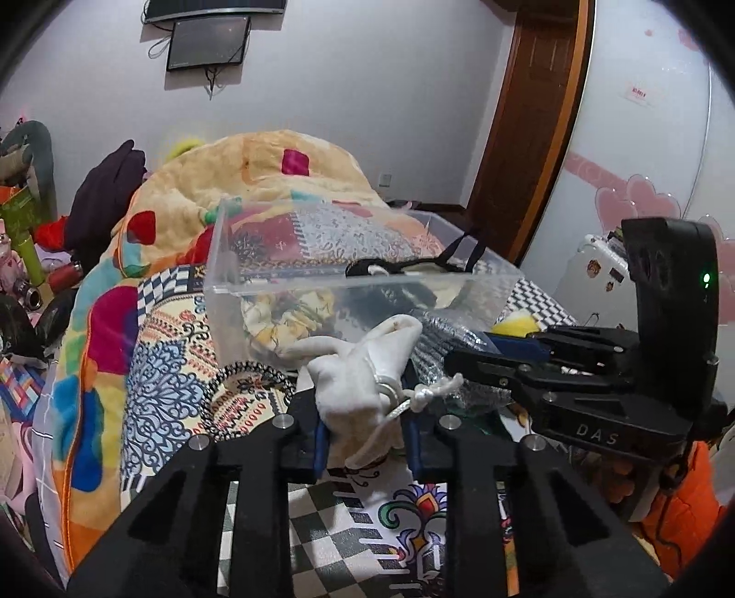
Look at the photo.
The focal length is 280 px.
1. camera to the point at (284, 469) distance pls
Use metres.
~0.066 metres
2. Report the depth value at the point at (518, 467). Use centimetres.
~6.2 centimetres
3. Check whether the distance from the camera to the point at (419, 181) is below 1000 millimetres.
No
